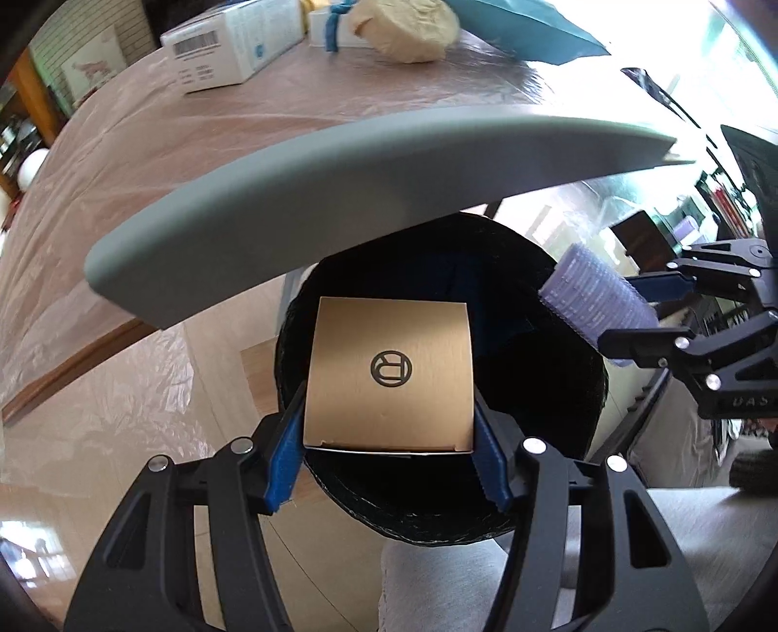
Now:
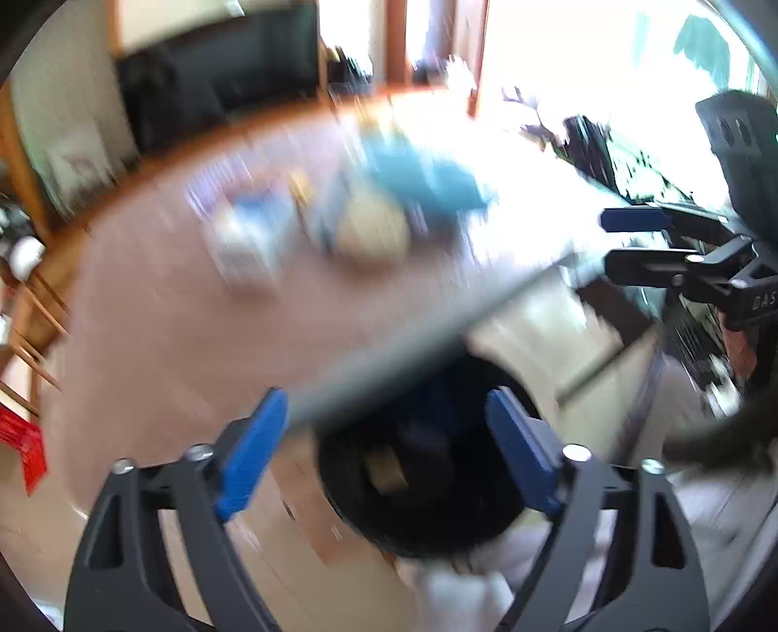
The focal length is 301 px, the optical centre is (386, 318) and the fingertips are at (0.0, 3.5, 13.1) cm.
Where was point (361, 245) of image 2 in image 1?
[383, 16]
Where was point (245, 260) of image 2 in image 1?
[205, 42]
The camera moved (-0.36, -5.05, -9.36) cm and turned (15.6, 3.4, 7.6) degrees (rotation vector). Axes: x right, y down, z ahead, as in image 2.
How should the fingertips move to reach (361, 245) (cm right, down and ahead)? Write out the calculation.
Match in image 1: (383, 16)
Lens distortion: too large to triangulate
Estimated depth ≈ 21.5 cm
Right of the camera ≈ -1.9 cm
Down from the camera ≈ -5.4 cm
Offset = (right, down, depth) − fingertips = (-1.9, -5.4, 21.5) − (0.0, 3.5, 13.1) = (-1.9, -8.9, 8.4) cm
Between the fingers? no
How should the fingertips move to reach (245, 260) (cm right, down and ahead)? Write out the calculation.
Match in image 1: (205, 42)
Lens distortion: too large to triangulate
Estimated depth ≈ 21.2 cm
Right of the camera ≈ -11.0 cm
Down from the camera ≈ -4.5 cm
Offset = (right, down, depth) − fingertips = (-11.0, -4.5, 21.2) − (0.0, 3.5, 13.1) = (-11.0, -8.0, 8.1) cm
Between the fingers? no
